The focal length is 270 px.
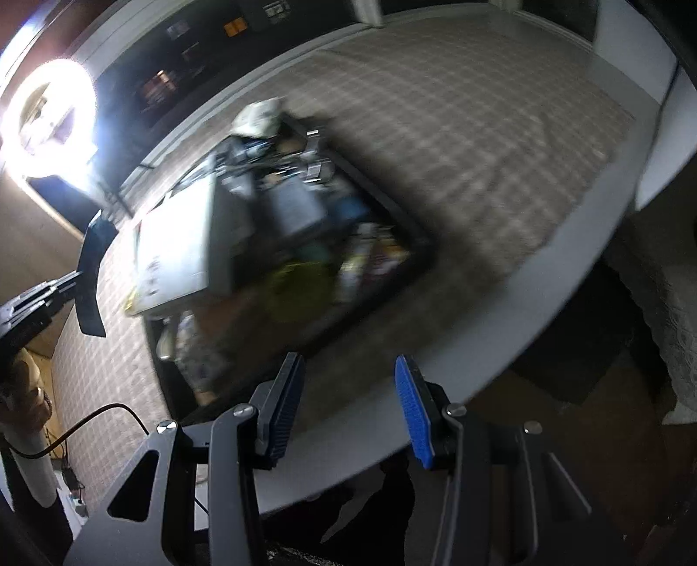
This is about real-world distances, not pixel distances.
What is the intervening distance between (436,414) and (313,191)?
0.229 m

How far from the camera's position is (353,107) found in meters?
0.354

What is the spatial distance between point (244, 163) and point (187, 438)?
0.324 meters

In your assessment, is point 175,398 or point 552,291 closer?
point 552,291

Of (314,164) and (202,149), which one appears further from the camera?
(202,149)

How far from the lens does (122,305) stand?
1.194ft

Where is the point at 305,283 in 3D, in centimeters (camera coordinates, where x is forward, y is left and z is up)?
(23.6, 3.9, 0.6)

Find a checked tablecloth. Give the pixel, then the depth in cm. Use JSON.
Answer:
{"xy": [479, 144], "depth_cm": 27.8}

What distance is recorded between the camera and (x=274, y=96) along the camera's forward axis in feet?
1.423

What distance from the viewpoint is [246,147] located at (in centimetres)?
30.7

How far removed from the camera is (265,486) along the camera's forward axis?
22.0 centimetres

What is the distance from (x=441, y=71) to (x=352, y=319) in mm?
475

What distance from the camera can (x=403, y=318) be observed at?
0.790 ft

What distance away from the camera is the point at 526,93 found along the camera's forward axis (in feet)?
0.951

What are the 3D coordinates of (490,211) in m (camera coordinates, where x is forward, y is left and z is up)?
(0.249, -0.152, 0.084)

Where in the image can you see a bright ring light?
(52, 122)

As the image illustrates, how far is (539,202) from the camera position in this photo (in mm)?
237

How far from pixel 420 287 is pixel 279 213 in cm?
15.1

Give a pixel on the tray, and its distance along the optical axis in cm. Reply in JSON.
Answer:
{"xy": [417, 252], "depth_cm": 21.0}

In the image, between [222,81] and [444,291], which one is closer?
[444,291]
